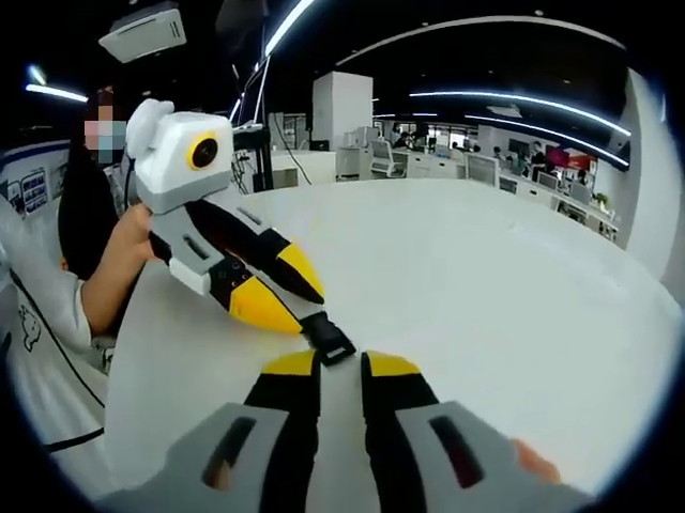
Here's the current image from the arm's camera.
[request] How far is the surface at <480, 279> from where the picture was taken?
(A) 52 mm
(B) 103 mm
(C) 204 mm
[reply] (C)
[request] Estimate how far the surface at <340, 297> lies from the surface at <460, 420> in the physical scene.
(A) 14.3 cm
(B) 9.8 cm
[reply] (A)
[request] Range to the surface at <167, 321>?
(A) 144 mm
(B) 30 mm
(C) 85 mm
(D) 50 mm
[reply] (A)
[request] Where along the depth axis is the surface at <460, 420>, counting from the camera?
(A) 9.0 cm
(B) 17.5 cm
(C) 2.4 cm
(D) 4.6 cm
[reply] (D)
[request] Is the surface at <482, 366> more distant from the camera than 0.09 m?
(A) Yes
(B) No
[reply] (A)
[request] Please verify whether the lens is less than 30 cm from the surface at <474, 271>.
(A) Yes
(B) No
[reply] (A)
